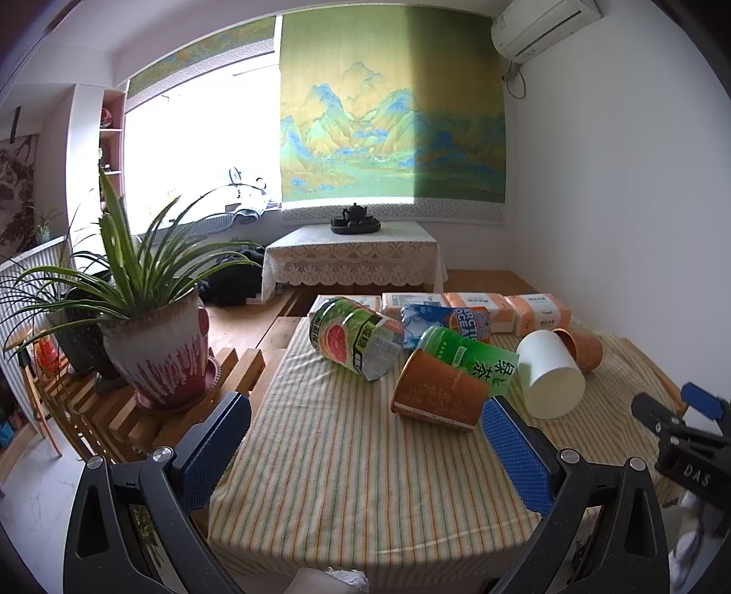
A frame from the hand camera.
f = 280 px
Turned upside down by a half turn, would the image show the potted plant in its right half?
Yes
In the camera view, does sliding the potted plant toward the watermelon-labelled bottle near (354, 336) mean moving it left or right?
Right
